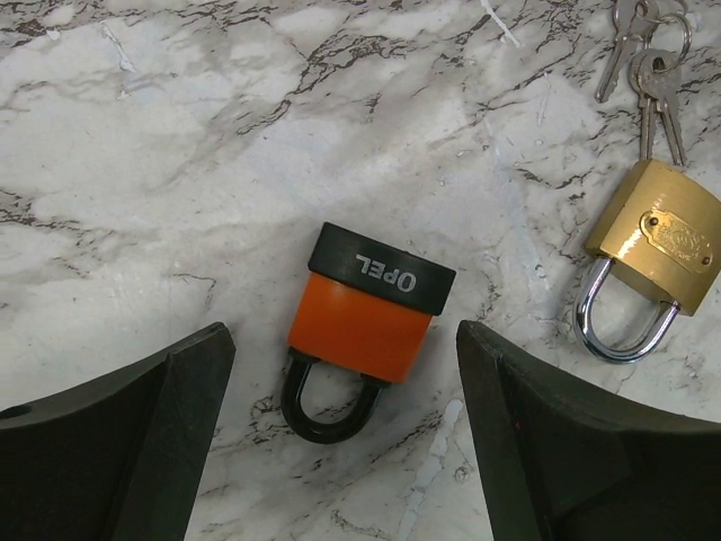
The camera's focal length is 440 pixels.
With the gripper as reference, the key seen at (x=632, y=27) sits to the right.
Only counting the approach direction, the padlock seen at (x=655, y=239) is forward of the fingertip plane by 1.1 in.
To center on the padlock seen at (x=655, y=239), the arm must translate right.
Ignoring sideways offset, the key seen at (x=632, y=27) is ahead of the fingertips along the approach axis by 3.9 in.
